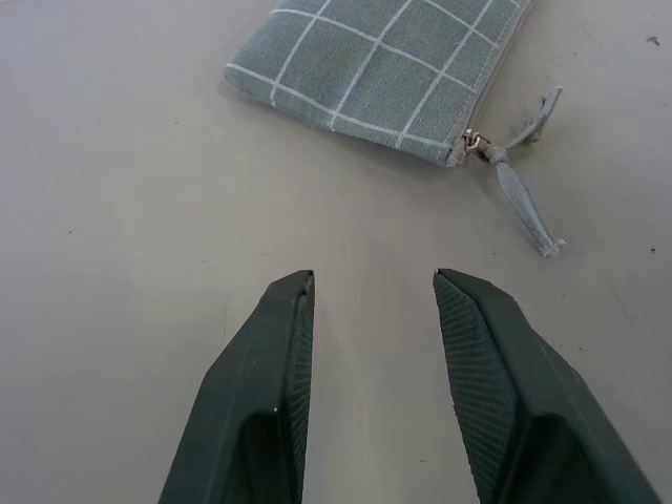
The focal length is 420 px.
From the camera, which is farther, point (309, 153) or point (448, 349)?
point (309, 153)

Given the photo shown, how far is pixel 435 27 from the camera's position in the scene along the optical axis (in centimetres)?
17.9

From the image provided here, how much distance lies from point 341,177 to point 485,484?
0.125 meters

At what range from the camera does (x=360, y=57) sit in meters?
0.174

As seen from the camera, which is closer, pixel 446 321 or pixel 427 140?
pixel 446 321

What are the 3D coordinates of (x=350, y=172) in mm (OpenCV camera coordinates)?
(5, -34, 171)

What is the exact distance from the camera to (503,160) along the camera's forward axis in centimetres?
16.6

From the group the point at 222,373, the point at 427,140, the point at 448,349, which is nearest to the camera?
the point at 222,373

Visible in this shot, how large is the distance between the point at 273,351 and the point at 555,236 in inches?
5.30

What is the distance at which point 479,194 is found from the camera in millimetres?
166

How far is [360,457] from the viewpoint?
0.107 m

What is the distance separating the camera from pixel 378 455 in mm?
106

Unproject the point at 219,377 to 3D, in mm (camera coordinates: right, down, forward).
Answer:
(-19, 19, 65)

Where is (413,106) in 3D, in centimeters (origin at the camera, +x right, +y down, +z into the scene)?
(3.0, -6.0, 16.5)

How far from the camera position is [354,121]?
6.62 inches

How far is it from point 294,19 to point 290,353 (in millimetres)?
167

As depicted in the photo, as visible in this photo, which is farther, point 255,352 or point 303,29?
point 303,29

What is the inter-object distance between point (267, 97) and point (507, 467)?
0.164 meters

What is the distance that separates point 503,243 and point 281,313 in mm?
110

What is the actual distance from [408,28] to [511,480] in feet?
0.572

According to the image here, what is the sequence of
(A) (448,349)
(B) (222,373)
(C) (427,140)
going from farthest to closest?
(C) (427,140) > (A) (448,349) > (B) (222,373)

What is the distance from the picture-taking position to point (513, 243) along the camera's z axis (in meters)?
0.157

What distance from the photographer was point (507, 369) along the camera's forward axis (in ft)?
0.206
